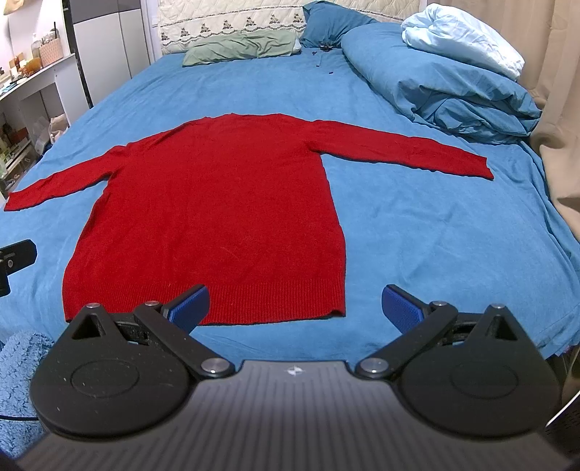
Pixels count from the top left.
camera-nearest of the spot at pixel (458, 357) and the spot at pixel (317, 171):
the spot at pixel (458, 357)
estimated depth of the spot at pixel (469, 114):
0.552 m
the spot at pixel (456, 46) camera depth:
0.508 m
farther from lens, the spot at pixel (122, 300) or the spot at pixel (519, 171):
the spot at pixel (519, 171)
